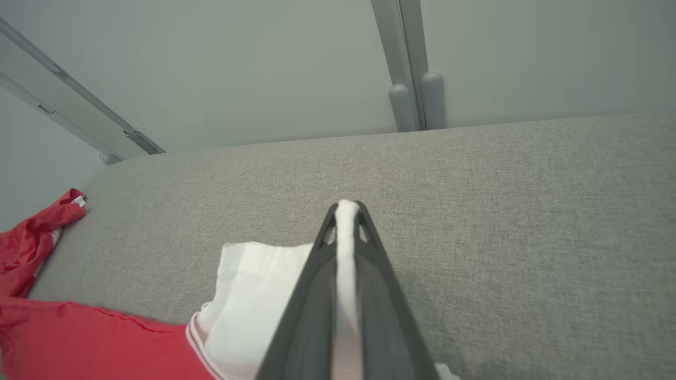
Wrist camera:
The distance between the lens and the point at (526, 87) is 44.1 cm.
The point at (471, 243) and the point at (314, 201) sit about 12.3 cm from each other.
Looking through the camera, the point at (314, 201) is about 22.4 cm away.
